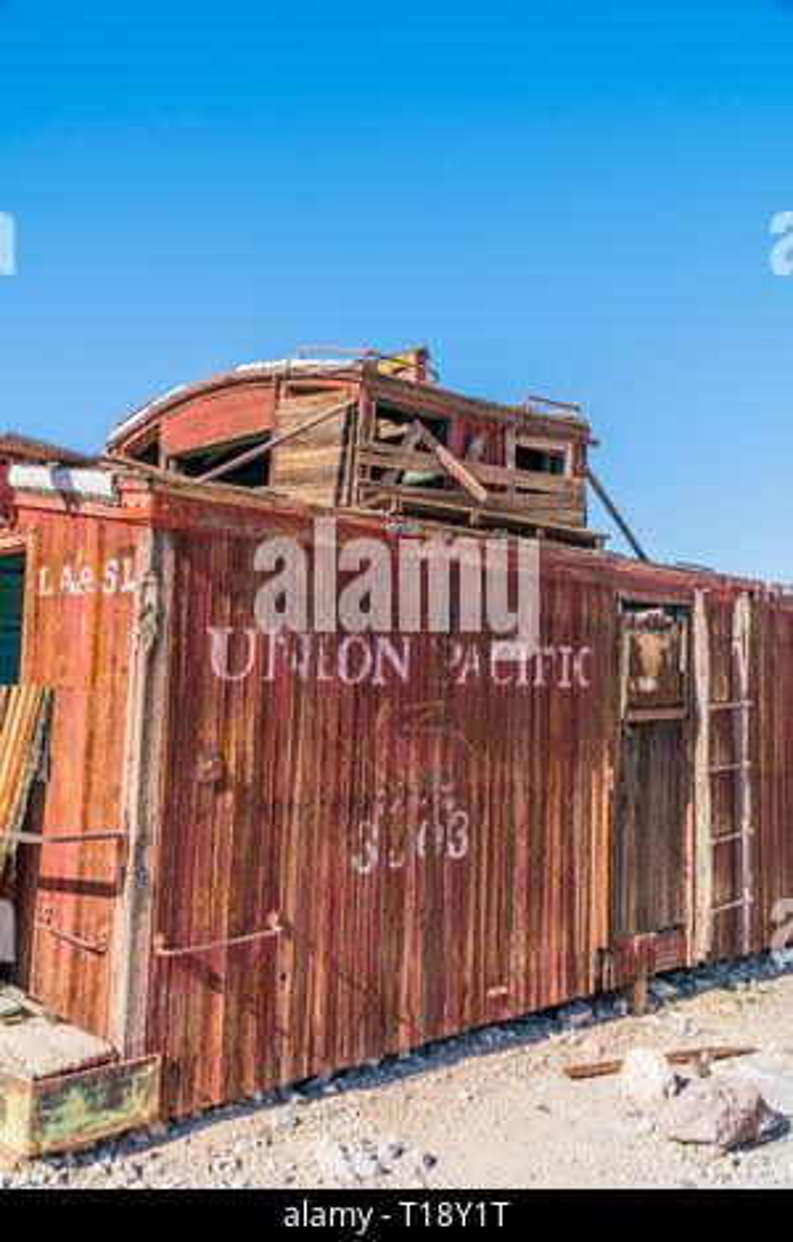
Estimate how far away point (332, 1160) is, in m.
6.230
